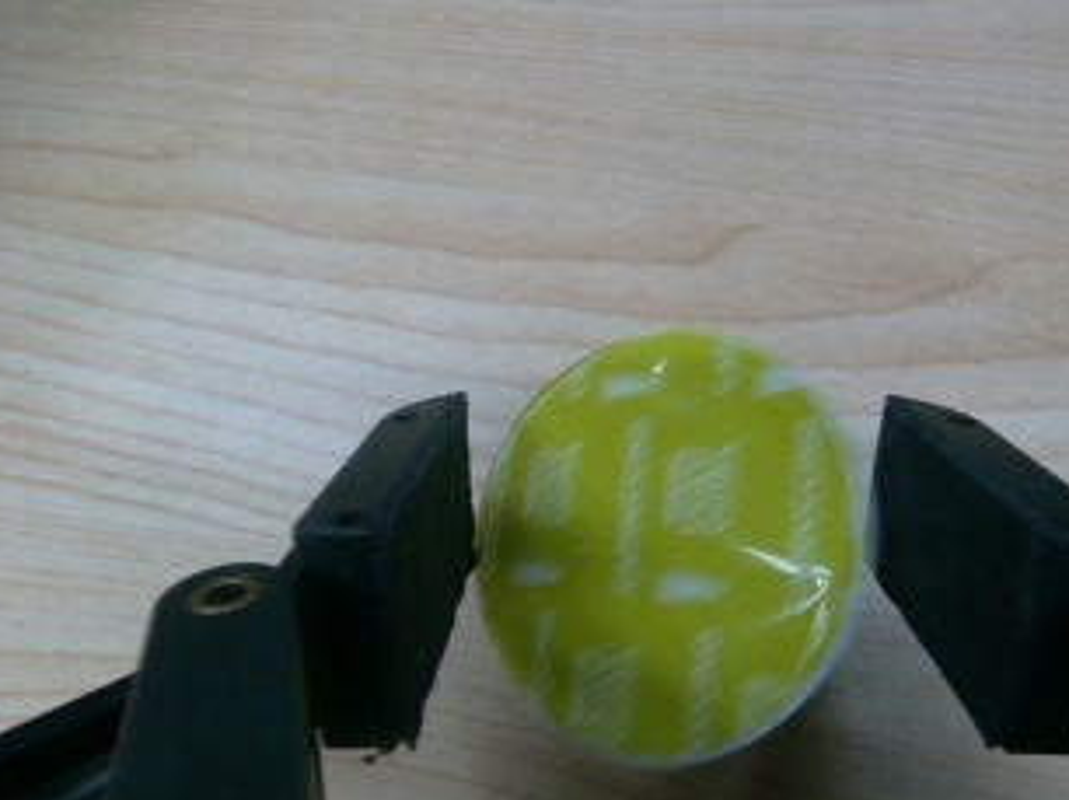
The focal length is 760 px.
object width the round yellow-green foil-topped coffee capsule near (672, 518): 1.7in
